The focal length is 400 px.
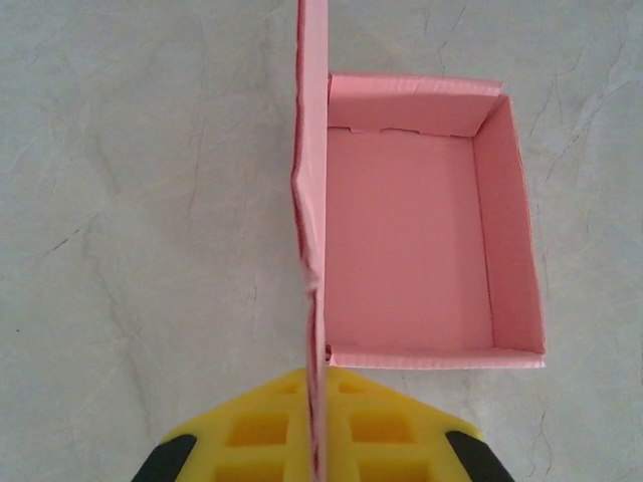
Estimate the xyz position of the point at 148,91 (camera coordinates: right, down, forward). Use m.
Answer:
(-0.107, -0.096, 0.250)

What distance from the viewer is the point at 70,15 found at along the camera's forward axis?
0.258m

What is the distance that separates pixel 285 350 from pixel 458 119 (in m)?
0.174

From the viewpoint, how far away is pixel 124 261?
22.6 cm

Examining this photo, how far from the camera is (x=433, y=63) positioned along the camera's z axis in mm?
272

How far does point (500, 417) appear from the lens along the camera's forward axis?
8.81 inches

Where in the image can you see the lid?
(312, 151)

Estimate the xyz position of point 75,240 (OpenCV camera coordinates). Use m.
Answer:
(-0.139, -0.001, 0.226)

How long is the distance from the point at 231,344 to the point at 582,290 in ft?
0.712

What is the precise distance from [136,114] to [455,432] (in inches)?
9.97

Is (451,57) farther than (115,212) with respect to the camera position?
Yes

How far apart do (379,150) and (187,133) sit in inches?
4.78

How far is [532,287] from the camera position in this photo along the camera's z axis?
20.2cm

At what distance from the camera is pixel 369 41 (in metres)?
0.272

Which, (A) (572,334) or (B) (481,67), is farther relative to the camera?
(B) (481,67)

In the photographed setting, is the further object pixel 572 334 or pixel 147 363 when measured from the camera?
pixel 572 334

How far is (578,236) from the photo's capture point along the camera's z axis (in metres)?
0.253

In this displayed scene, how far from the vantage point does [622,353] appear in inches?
9.37

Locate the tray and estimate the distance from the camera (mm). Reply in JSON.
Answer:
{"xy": [402, 242], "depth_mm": 238}
